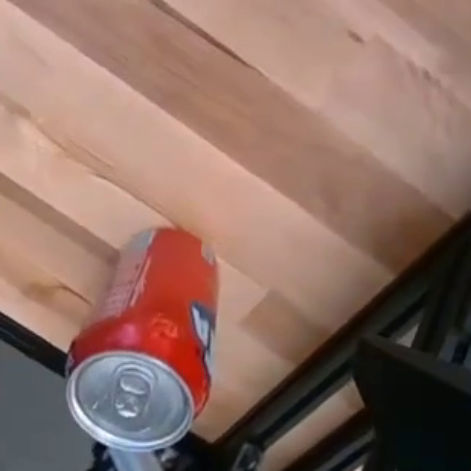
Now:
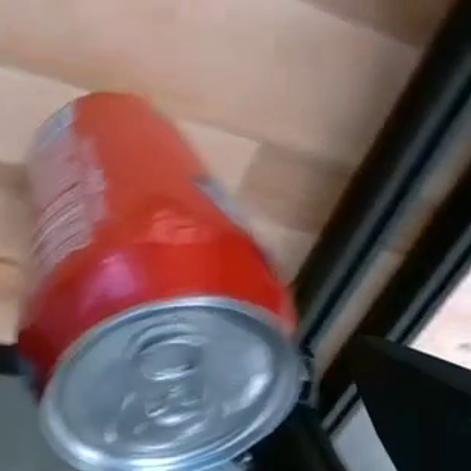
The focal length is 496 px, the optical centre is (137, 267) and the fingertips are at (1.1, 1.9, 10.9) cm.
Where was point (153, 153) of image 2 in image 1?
[179, 281]
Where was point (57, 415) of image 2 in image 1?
[74, 384]
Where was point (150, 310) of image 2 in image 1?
[136, 356]
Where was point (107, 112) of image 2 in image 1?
[167, 247]
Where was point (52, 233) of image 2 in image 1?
[110, 302]
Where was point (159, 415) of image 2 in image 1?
[120, 408]
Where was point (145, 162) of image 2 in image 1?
[171, 285]
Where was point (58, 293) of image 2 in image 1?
[99, 330]
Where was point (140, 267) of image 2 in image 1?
[139, 335]
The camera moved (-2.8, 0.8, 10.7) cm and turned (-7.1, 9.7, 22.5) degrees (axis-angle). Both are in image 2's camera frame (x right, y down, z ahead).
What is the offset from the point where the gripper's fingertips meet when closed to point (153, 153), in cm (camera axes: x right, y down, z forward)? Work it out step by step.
Match in image 1: (179, 281)
Lens distortion: small
Without the rotation = (179, 281) rotated by (7.1, -9.7, -22.5) degrees = (87, 220)
Shift in y = 220 - 153 = 67 px
Pixels from centre = 220 - 267 = -47 px
Depth = (focal length * move down - pixels from centre * move ahead) / shift = (496 * 0.8 - (-47) * 10.7) / 67 = (396.8 - (-502.9)) / 67 = 899.7 / 67 = 13.4 cm
Right of the camera = (x - centre x) * depth / focal length = (153 - 137) * 13.4 / 496 = 0.4 cm
Down from the camera = (y - centre y) * depth / focal length = (153 - 267) * 13.4 / 496 = -3.1 cm
Offset = (right, down, depth) - fingertips = (0.4, -3.1, 13.4) - (1.1, 1.9, 10.9) = (-0.7, -5.0, 2.5) cm
Between the fingers? no
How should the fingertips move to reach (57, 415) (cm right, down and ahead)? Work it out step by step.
Match in image 1: (74, 384)
Lens distortion: small
Without the rotation = (74, 384) rotated by (7.1, -9.7, -22.5) degrees = (29, 356)
Shift in y = 356 - 415 = -59 px
Pixels from centre = 356 - 267 = 89 px
Depth = (focal length * move down - pixels from centre * move ahead) / shift = (496 * 0.8 - 89 * 10.7) / (-59) = (396.8 - 952.3) / (-59) = -555.5 / (-59) = 9.4 cm
Right of the camera = (x - centre x) * depth / focal length = (57 - 137) * 9.4 / 496 = -1.5 cm
Down from the camera = (y - centre y) * depth / focal length = (415 - 267) * 9.4 / 496 = 2.8 cm
Offset = (right, down, depth) - fingertips = (-1.5, 2.8, 9.4) - (1.1, 1.9, 10.9) = (-2.6, 0.9, -1.5) cm
Between the fingers? maybe
